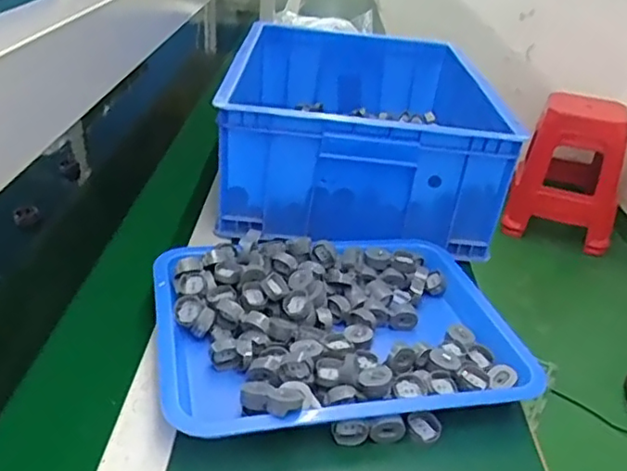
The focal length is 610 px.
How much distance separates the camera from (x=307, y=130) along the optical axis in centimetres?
66.6

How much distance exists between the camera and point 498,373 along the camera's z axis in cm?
54.4

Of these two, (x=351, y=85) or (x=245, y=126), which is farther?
(x=351, y=85)

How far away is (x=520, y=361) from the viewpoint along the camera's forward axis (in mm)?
550

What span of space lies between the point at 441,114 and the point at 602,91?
133.5cm

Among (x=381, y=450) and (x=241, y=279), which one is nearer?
(x=381, y=450)

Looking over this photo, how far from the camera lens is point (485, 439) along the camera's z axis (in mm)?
501

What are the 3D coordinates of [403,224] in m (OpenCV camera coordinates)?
(0.104, -0.012, 0.709)

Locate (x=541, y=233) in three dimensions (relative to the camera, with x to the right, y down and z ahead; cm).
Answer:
(84.8, -0.9, 226.1)

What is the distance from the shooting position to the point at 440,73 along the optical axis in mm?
1031

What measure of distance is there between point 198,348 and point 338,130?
0.275 metres

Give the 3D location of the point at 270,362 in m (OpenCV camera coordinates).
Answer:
(-0.037, 0.107, 0.515)

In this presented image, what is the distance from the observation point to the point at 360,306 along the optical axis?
60.0 cm

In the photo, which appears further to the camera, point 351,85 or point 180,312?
point 351,85

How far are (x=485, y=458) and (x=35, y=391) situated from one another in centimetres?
37.7

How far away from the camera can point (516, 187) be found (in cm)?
216.5

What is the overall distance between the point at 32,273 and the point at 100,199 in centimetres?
27.2

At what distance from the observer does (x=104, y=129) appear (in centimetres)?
145.4

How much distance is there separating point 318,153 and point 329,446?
0.323 m

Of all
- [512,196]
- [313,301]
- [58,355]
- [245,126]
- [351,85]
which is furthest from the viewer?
[512,196]

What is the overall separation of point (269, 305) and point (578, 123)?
1.721m

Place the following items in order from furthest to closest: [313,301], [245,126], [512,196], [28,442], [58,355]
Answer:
[512,196] > [245,126] > [313,301] > [58,355] > [28,442]

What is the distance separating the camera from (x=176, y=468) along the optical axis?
445mm
